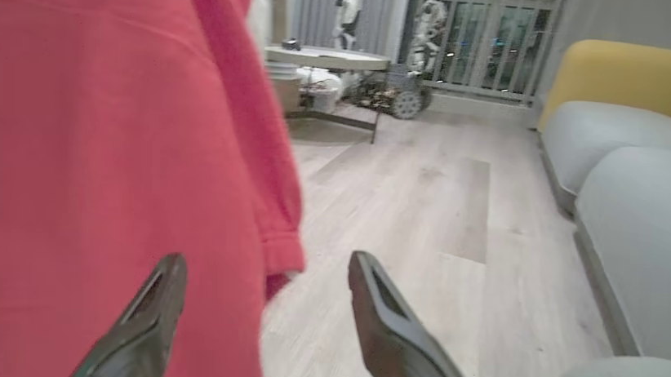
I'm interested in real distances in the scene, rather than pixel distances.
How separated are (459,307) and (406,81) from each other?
243.9 centimetres

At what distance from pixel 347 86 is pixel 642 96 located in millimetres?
1905

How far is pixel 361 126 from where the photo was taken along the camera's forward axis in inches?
99.59

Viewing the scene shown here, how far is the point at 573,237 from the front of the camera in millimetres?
1642

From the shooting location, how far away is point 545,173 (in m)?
2.367

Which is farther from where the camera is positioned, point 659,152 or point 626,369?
point 659,152

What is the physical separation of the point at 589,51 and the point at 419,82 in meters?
1.094

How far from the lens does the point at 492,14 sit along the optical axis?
370.7cm

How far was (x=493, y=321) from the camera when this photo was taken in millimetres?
1077

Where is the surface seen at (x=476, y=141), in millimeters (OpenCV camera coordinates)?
(893, -299, 2843)

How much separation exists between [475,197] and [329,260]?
93.0 centimetres

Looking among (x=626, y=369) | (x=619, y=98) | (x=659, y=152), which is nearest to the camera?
(x=626, y=369)

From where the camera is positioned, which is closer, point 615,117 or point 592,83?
point 615,117

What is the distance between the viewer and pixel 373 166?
2.093 meters

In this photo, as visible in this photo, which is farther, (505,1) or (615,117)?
(505,1)

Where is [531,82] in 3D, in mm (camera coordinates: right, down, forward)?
(1598, -870, 3710)

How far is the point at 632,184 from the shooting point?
1.281 metres

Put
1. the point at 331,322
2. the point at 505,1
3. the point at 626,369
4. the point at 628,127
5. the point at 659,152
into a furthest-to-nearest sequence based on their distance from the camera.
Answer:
the point at 505,1 > the point at 628,127 > the point at 659,152 > the point at 331,322 > the point at 626,369

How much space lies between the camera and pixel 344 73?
3.530m

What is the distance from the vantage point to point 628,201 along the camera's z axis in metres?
1.244

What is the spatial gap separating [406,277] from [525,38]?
315.9cm

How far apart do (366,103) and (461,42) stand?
1.097 meters

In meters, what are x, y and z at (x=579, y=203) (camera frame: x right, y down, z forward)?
(0.877, 0.058, 1.646)
